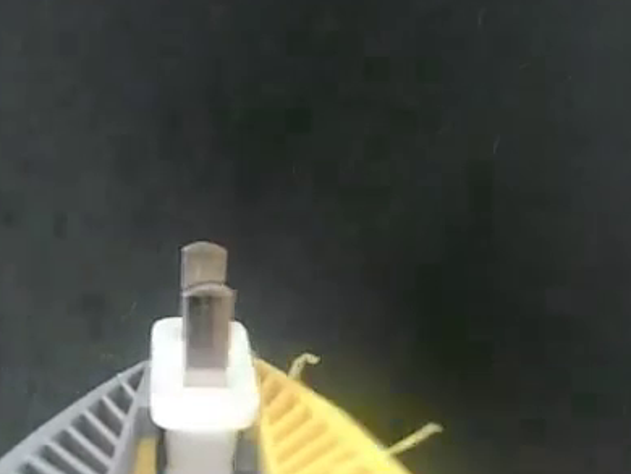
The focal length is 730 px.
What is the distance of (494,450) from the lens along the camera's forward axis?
19.2 centimetres

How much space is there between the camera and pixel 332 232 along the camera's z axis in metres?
0.20

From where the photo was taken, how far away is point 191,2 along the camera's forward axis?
0.20m

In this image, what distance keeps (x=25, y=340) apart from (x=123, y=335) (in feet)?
0.09

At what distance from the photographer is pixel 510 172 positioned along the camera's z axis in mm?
198

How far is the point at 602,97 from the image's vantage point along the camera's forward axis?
0.20 metres

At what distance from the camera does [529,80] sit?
0.656ft

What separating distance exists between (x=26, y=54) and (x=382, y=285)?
0.12 m

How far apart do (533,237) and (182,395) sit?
0.12m

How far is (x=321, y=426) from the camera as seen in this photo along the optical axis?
0.11 meters

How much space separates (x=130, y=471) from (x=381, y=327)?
0.10 metres

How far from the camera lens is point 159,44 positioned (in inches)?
7.96

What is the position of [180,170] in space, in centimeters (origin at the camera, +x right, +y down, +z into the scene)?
(-3.7, -1.8, 19.9)

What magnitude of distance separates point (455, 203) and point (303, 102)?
0.158 ft

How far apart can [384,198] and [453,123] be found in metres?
0.03

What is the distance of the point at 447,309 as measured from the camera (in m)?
0.20

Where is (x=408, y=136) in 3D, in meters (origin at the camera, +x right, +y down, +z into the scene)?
(0.024, -0.026, 0.199)

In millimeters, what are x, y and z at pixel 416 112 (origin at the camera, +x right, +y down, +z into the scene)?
(26, -33, 200)
